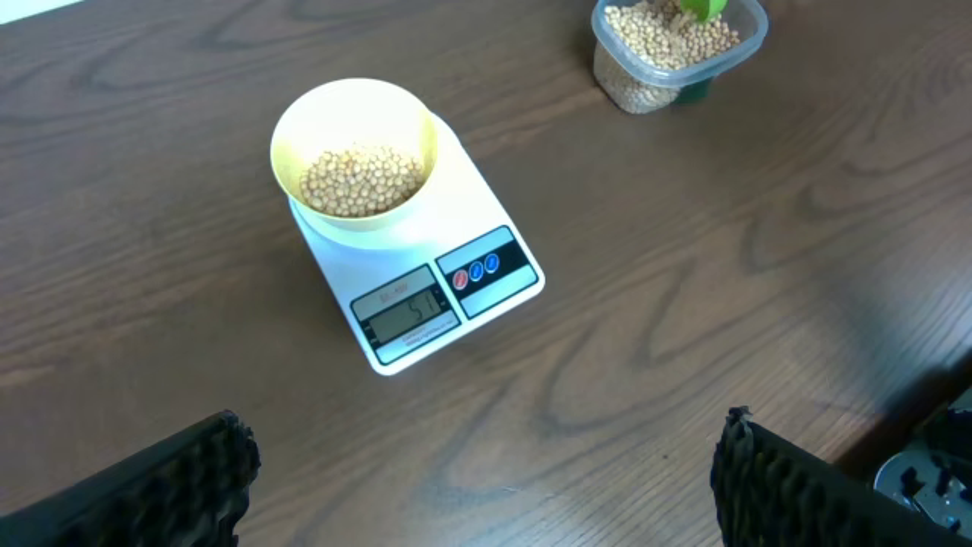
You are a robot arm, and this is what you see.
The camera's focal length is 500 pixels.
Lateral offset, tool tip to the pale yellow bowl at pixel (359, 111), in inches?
4.0 inches to the left
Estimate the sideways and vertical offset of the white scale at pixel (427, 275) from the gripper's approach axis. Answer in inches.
1.9 inches to the left, 3.8 inches down
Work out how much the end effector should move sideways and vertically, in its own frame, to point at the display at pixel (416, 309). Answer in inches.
2.2 inches to the left, 4.6 inches down
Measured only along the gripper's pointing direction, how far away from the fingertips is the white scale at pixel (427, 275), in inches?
10.7 inches
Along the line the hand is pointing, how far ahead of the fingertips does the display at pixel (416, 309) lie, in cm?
25.3 centimeters
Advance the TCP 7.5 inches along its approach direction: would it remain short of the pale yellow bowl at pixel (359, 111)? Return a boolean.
true
